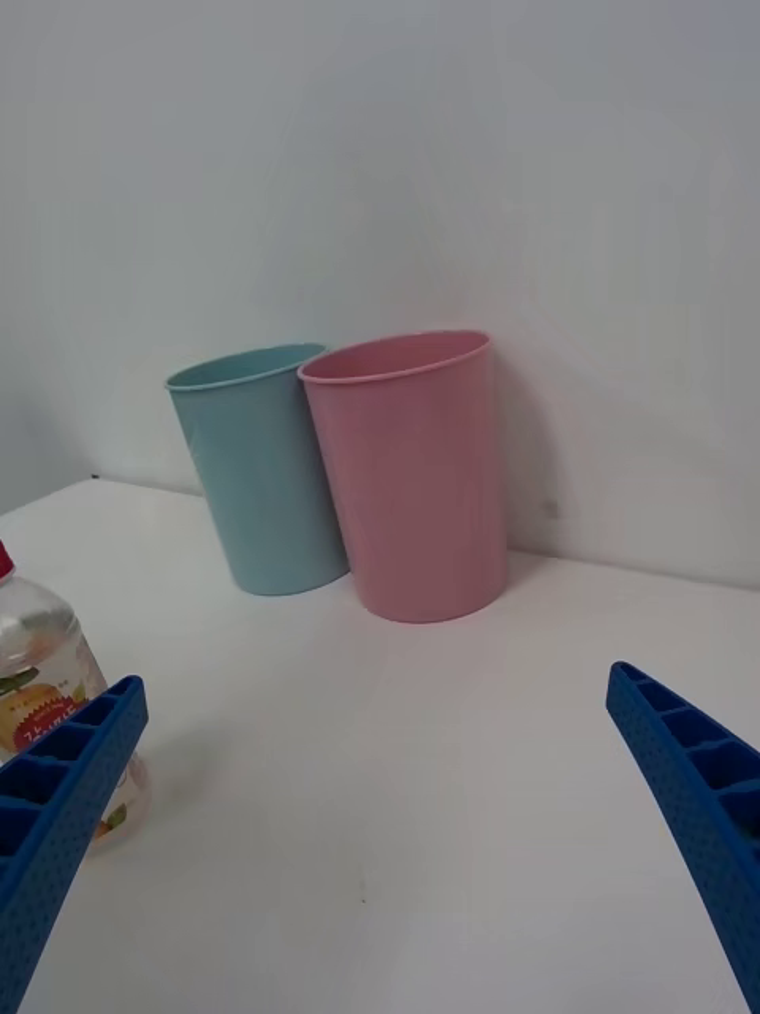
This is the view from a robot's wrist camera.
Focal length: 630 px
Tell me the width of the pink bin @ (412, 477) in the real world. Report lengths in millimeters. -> ~146 mm.
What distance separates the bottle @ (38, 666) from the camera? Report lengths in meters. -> ~0.338 m.
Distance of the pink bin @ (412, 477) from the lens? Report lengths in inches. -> ~19.2 in.
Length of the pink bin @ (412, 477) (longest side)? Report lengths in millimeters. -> ~267 mm.
